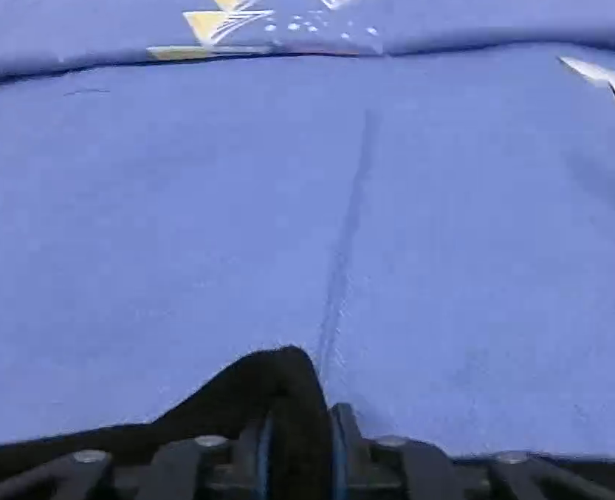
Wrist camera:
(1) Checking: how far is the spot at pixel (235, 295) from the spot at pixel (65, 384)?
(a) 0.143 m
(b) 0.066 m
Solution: (b) 0.066 m
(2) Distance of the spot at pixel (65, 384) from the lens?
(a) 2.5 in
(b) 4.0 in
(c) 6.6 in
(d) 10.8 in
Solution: (c) 6.6 in
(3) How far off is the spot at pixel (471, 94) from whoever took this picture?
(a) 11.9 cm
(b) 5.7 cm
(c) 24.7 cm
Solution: (c) 24.7 cm
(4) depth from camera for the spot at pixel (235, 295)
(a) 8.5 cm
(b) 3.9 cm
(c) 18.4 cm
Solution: (c) 18.4 cm
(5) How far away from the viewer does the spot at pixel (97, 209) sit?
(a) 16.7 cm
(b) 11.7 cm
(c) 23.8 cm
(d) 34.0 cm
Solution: (c) 23.8 cm
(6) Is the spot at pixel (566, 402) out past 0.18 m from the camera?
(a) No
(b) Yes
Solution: (a) No
